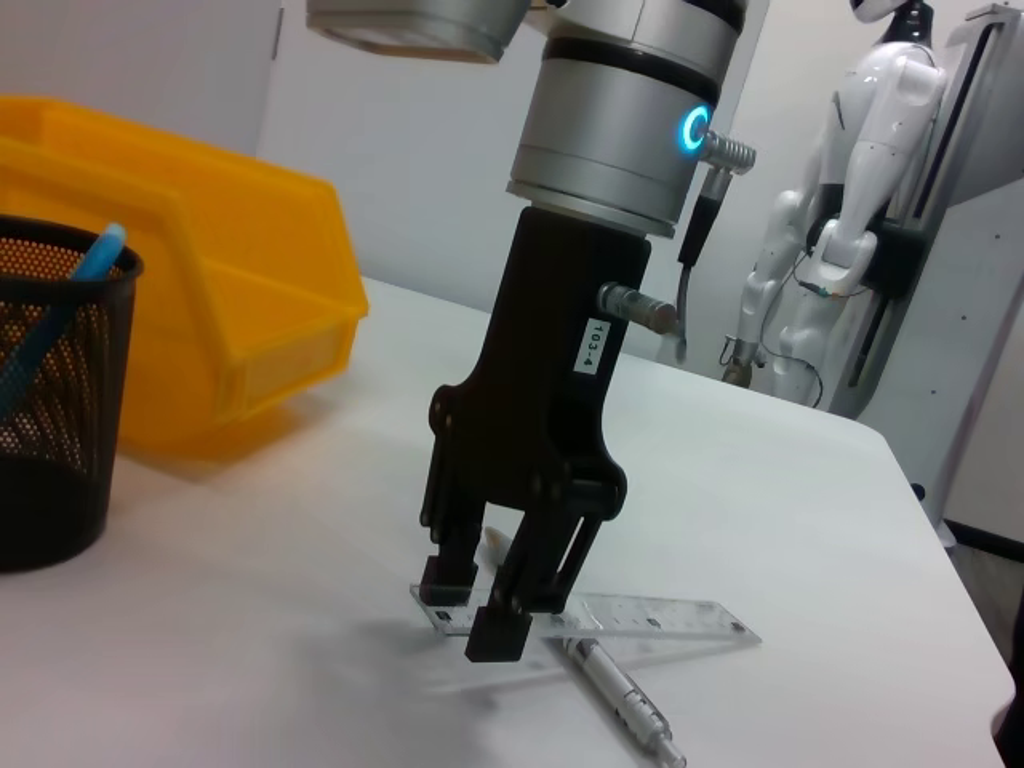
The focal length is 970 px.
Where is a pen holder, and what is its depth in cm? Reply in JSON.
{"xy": [69, 327], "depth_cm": 31.7}
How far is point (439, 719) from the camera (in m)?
0.315
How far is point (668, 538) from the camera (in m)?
0.493
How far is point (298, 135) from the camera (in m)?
0.896
